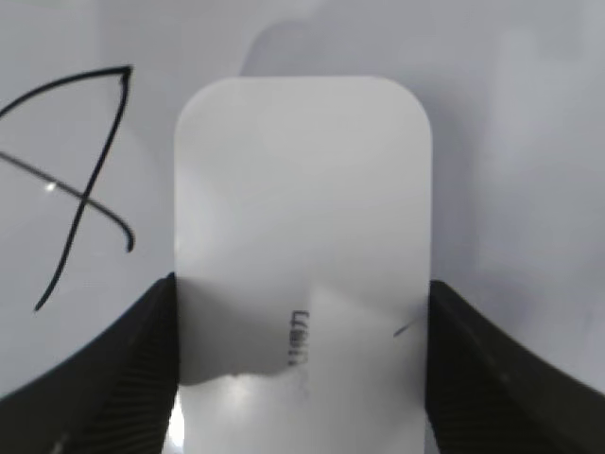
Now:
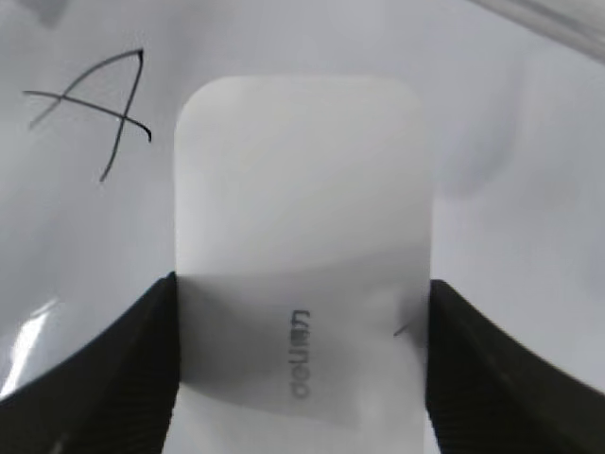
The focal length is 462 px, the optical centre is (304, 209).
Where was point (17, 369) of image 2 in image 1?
out of view
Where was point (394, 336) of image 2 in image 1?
moved
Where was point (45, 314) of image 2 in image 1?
out of view
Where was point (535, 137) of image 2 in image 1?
out of view
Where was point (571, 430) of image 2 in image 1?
on the gripper
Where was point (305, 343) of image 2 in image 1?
moved
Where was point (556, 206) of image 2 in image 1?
out of view
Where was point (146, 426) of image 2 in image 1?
on the gripper
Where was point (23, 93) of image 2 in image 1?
out of view
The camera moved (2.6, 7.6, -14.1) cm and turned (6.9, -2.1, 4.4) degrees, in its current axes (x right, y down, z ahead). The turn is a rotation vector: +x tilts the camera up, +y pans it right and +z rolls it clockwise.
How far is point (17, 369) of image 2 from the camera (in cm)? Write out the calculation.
Same point in image 1: out of view, so can't triangulate
Estimated depth ≈ 29.0 cm
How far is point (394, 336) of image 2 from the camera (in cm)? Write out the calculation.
Same point in image 1: it moved, so can't triangulate
Estimated depth ≈ 11.1 cm
